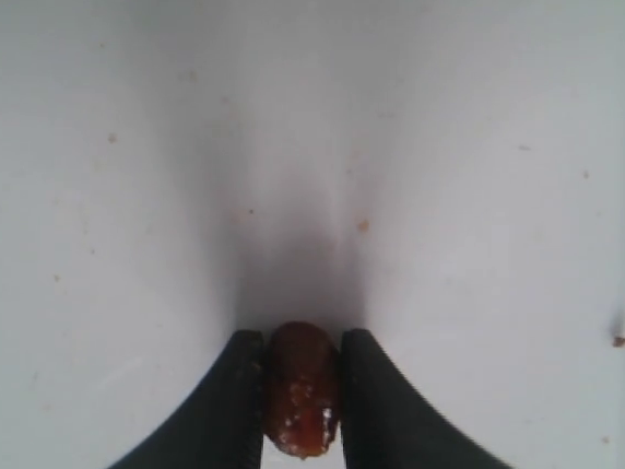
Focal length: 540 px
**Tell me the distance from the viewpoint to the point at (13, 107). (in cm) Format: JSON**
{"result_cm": 11.1}

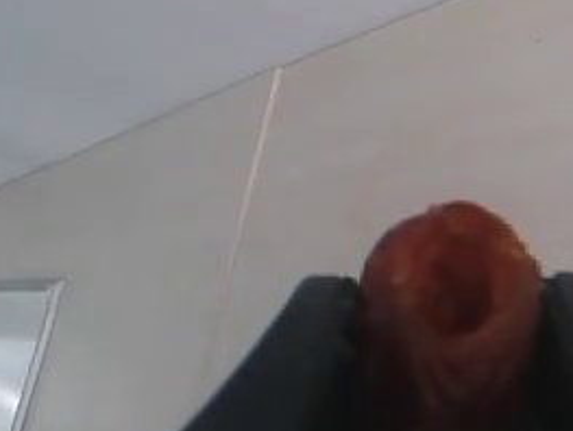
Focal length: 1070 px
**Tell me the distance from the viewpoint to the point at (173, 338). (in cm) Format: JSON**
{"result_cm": 83.9}

